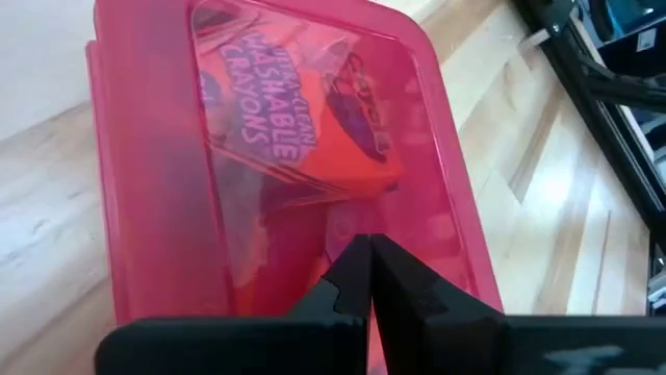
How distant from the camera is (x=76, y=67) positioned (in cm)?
11.7

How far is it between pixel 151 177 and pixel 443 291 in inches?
3.51

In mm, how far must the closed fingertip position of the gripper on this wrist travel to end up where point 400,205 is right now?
55

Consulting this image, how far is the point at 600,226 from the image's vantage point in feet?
1.161

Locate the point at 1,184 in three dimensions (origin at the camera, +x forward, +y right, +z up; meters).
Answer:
(0.099, -0.099, 0.002)

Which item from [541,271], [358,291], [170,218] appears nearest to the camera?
[358,291]

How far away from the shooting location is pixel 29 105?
10.7cm

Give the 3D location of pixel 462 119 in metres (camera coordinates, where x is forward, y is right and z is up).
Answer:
(0.253, 0.095, 0.054)

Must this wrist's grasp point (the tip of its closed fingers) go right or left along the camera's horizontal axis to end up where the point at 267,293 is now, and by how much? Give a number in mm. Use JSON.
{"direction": "left", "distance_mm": 33}

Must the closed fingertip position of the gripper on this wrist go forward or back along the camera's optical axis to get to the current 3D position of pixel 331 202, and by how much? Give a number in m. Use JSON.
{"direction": "forward", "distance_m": 0.031}

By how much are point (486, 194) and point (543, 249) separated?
80 mm

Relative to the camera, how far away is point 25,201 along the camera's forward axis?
101 millimetres

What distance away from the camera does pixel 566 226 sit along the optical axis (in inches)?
12.17

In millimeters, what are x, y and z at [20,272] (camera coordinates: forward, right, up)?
(97, -92, -24)

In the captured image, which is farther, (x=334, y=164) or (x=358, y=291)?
(x=334, y=164)

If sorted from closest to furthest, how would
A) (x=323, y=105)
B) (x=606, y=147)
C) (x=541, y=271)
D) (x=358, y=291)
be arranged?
(x=358, y=291), (x=323, y=105), (x=541, y=271), (x=606, y=147)

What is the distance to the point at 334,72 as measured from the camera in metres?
0.160

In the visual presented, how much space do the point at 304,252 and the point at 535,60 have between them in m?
0.359

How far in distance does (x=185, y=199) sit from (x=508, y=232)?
0.231 meters

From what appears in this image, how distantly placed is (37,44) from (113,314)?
0.094 meters

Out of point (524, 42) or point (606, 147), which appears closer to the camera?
point (524, 42)

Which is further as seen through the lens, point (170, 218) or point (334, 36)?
point (334, 36)

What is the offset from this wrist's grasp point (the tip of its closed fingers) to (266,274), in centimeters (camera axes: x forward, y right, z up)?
(0.8, -3.4, -1.0)

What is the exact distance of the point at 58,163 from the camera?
0.355 ft

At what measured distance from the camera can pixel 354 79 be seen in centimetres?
16.6

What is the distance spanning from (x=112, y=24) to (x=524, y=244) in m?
0.284

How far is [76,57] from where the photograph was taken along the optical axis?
11.8cm
